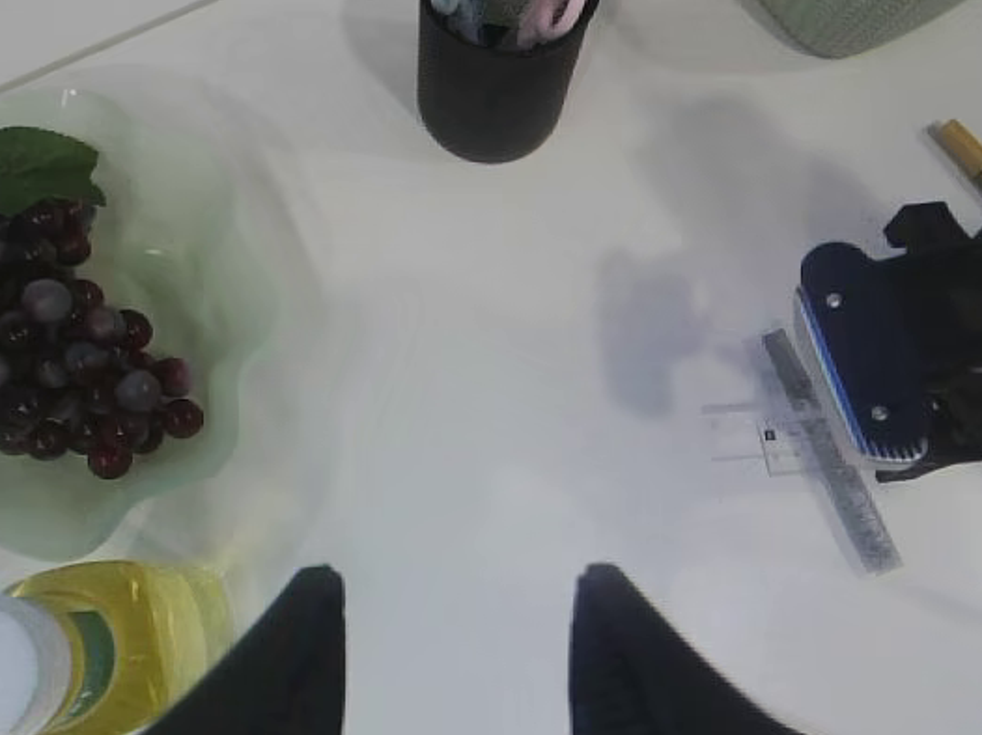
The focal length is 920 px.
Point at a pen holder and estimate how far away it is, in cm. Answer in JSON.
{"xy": [490, 101], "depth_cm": 44.0}
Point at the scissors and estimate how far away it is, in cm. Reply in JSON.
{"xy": [551, 12], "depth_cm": 40.4}
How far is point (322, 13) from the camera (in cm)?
51.8
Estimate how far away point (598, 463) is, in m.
0.466
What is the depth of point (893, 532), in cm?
46.3
